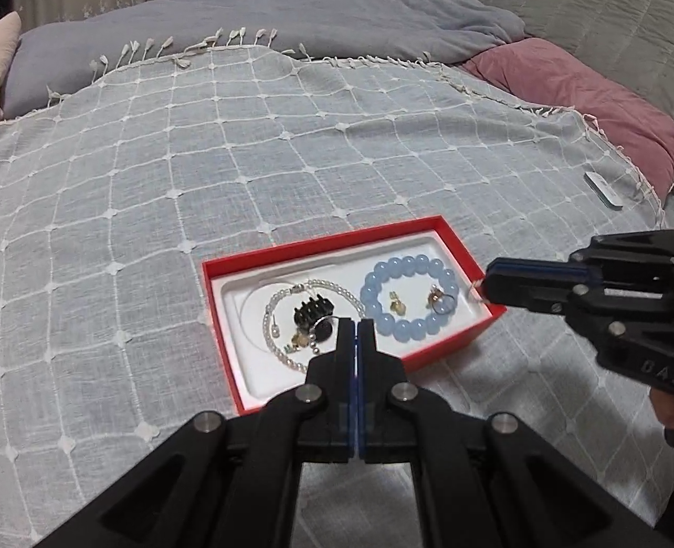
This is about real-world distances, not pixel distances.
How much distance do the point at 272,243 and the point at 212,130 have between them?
0.202 m

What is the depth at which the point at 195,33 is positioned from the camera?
0.439m

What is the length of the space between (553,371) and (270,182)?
32.5cm

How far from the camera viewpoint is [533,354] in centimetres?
24.0

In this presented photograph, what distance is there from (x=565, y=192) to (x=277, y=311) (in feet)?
1.570

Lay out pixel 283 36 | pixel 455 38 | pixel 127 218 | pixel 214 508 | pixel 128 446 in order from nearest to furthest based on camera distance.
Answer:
pixel 214 508 < pixel 128 446 < pixel 127 218 < pixel 283 36 < pixel 455 38

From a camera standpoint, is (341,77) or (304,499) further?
(341,77)

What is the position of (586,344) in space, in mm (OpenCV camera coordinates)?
(250, 78, 252)

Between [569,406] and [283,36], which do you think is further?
[283,36]

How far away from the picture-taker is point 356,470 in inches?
7.02

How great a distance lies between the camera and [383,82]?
1.664 ft

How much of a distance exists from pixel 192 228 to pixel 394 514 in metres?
0.271

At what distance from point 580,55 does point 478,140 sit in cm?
73.6

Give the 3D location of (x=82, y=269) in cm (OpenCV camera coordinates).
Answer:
(-22.4, 0.2, 21.9)

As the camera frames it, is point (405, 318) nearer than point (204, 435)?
No

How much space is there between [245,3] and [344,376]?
3.434ft

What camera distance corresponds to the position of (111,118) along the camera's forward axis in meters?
0.350

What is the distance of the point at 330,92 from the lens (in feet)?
1.510

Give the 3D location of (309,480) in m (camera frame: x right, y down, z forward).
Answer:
(-0.018, 0.128, 0.171)

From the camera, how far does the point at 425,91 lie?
19.73 inches

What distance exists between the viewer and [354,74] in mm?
492

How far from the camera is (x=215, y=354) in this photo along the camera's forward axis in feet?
0.678

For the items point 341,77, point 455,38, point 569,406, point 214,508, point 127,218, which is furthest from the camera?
point 455,38
